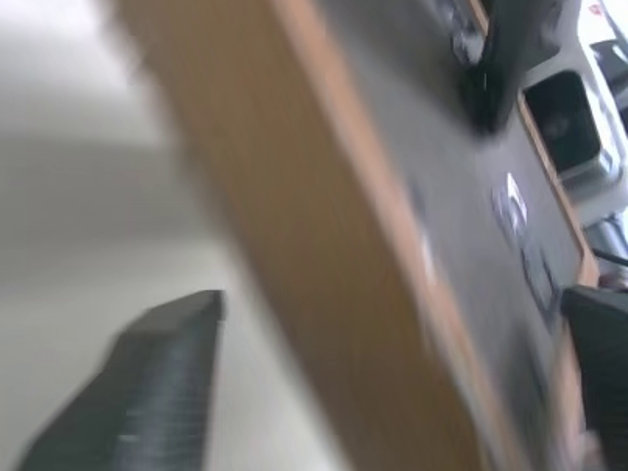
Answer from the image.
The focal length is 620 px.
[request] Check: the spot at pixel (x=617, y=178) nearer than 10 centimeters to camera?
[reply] no
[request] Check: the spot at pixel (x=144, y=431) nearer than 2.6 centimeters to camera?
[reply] no
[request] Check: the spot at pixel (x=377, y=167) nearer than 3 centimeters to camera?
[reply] no
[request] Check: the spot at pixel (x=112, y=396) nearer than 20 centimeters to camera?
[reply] yes
